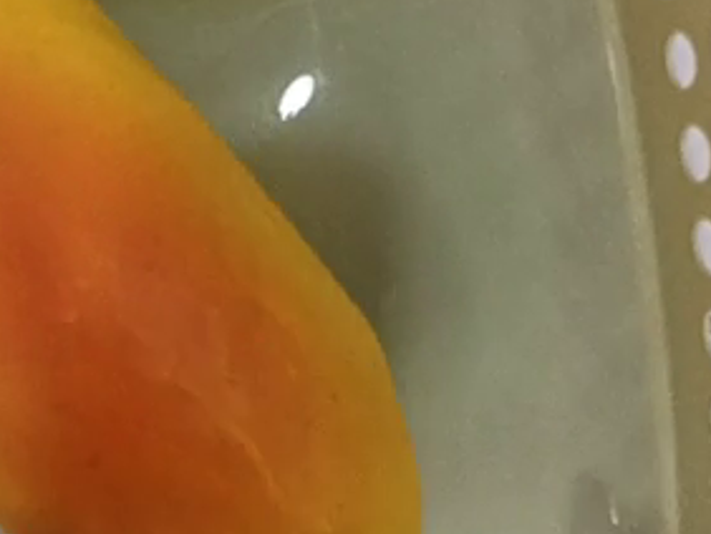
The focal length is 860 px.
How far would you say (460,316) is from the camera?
0.478 feet

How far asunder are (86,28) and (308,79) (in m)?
0.05

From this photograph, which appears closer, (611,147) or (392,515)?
(392,515)

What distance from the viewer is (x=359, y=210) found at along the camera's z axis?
0.14 metres

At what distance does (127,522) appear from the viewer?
8.8 cm

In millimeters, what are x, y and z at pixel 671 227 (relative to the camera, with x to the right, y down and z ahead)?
(54, -6, 139)

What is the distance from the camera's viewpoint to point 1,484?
0.299ft

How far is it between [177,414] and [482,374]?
0.07 m

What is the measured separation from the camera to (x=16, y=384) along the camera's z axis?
0.286 feet

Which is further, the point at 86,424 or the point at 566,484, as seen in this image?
the point at 566,484

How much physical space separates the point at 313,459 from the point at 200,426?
1.2 centimetres

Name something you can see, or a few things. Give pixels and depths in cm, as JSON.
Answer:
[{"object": "orange-yellow fruit", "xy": [117, 341], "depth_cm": 8.5}]

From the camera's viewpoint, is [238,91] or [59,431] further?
[238,91]

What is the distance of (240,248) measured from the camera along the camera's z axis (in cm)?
9.2

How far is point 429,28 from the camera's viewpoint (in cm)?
14.0

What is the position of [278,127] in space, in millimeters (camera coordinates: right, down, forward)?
(-13, -23, 140)

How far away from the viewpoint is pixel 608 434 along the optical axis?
0.494ft
